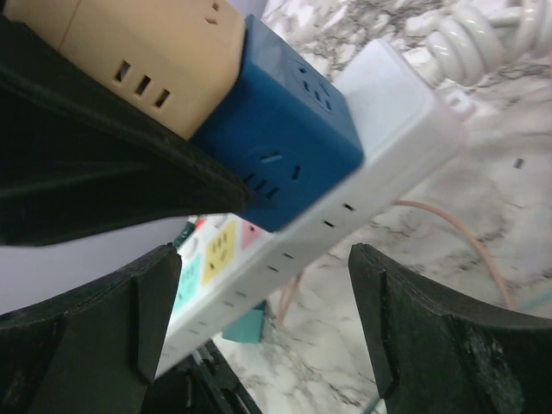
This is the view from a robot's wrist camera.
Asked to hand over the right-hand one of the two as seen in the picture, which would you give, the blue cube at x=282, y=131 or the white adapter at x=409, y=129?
The white adapter
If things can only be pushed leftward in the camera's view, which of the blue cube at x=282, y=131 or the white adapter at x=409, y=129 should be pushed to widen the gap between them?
The blue cube
